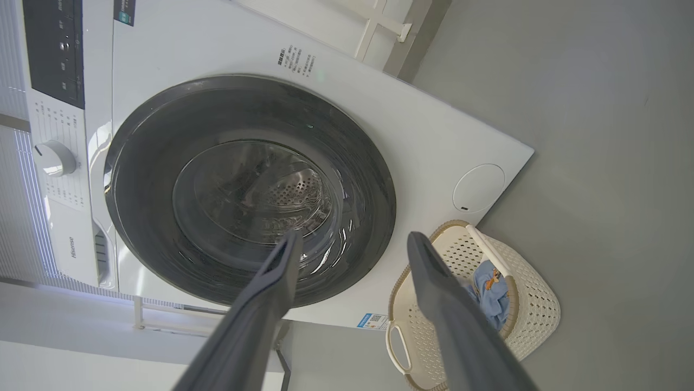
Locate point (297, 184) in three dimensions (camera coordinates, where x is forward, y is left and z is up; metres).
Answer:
(0.517, 0.092, 0.022)

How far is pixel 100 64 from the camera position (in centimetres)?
33.4

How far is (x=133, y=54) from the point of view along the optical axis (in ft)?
1.089

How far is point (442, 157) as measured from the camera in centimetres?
46.6

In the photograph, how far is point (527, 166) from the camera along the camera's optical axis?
20.24 inches

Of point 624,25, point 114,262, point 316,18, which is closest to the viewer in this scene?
point 624,25

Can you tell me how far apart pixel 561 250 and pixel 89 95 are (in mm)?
730

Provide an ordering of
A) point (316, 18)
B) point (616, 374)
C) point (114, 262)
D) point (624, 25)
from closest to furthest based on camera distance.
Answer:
1. point (616, 374)
2. point (624, 25)
3. point (114, 262)
4. point (316, 18)

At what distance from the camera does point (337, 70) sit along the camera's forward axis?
1.222 feet

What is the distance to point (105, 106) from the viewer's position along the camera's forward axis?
1.183 feet

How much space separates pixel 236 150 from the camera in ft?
1.475

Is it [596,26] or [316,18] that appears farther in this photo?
[316,18]

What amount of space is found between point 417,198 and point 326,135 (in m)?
0.221

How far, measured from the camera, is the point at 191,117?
351mm

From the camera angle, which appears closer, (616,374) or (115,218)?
(616,374)

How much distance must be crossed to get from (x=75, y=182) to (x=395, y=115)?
51.8 cm

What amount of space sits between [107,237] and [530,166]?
79.6cm

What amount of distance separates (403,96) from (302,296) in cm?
43.2

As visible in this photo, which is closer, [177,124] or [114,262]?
[177,124]

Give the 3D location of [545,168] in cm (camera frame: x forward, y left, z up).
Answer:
(48.0, -36.4, 4.9)

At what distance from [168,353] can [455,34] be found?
2.036 meters

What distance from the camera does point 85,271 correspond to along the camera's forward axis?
517 millimetres

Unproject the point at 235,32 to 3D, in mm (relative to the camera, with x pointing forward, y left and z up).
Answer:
(333, 138, 206)
